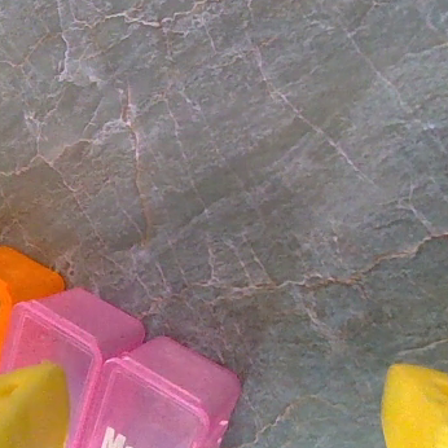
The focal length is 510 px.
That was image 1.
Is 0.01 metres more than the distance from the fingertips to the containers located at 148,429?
No.
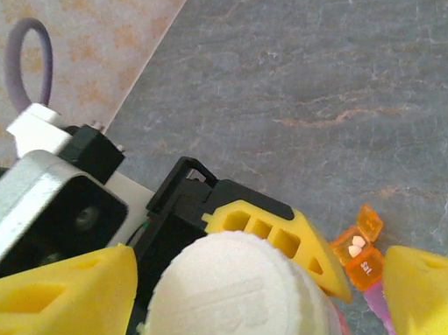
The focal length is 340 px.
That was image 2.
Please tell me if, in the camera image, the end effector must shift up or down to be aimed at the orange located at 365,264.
Down.
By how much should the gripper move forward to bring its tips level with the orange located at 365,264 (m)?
About 0.184 metres.
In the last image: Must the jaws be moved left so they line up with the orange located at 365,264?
No.
